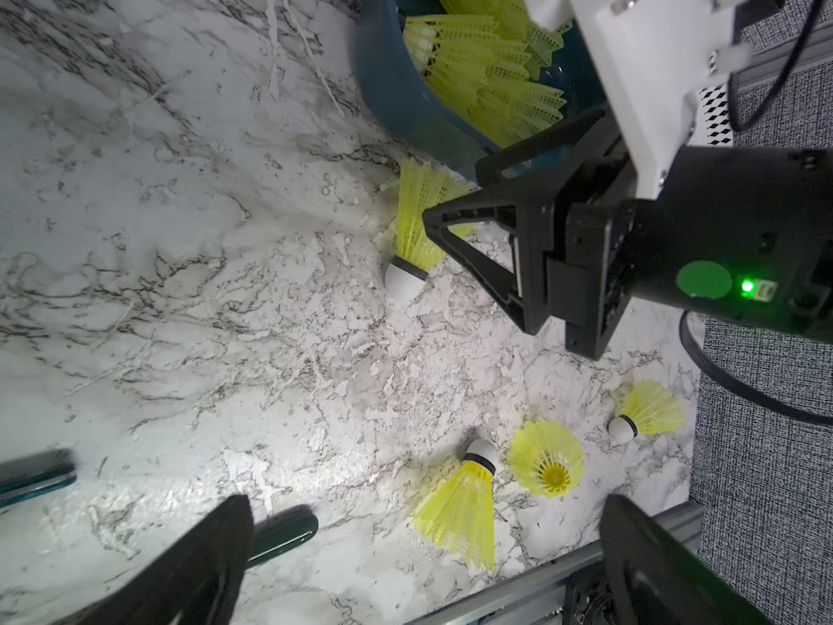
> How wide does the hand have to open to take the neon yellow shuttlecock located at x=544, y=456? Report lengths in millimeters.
73 millimeters
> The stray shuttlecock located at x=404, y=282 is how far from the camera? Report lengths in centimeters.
22.8 centimeters
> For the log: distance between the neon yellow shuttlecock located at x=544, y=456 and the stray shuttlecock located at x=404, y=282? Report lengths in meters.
0.216 meters
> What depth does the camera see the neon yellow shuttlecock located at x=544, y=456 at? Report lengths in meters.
0.333 meters
